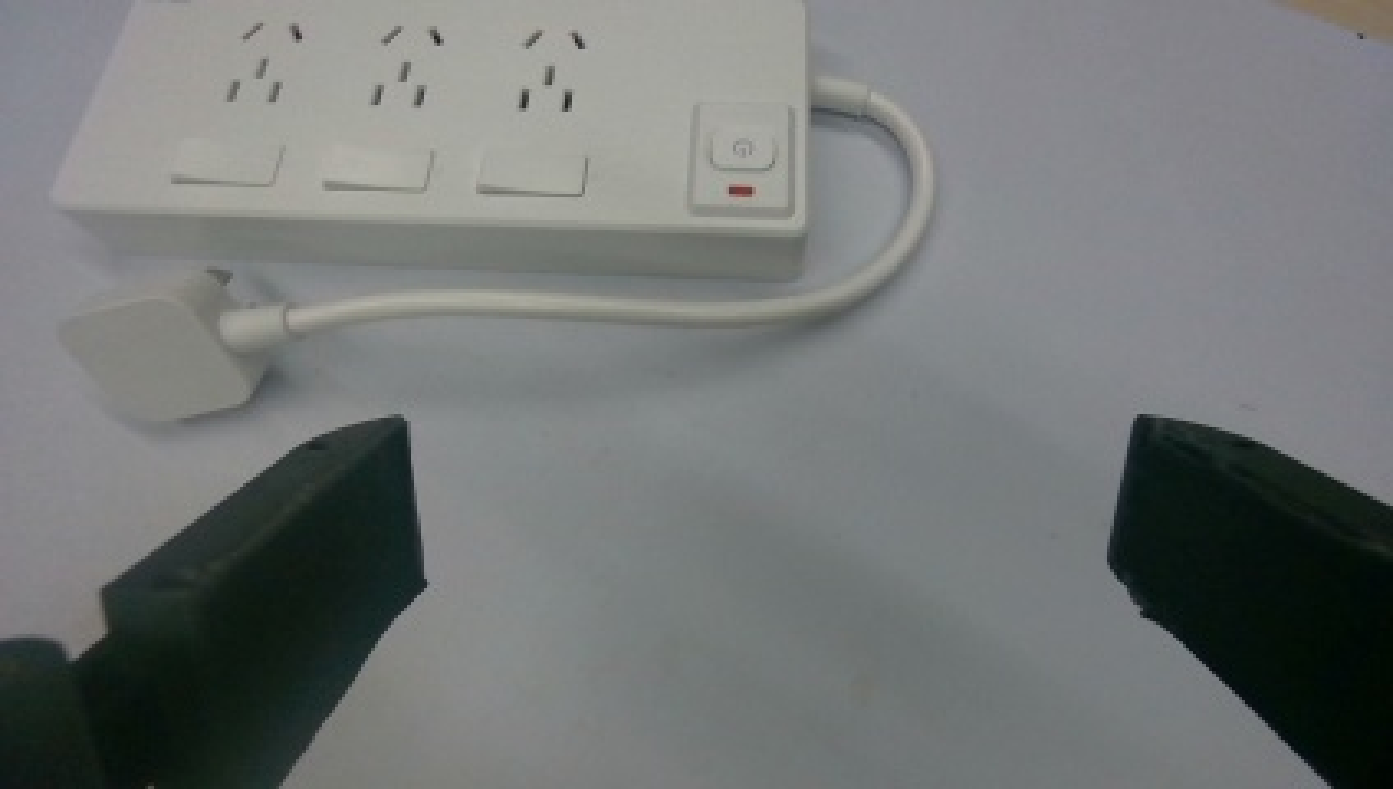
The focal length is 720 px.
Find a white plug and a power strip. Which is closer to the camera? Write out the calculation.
White plug: pixel (142, 336), depth ≈ 17.8 cm
Power strip: pixel (550, 136), depth ≈ 20.5 cm
Compare the depths: 17.8 < 20.5
Answer: white plug
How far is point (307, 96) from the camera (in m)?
0.212
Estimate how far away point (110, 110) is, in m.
0.213
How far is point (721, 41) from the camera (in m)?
0.216
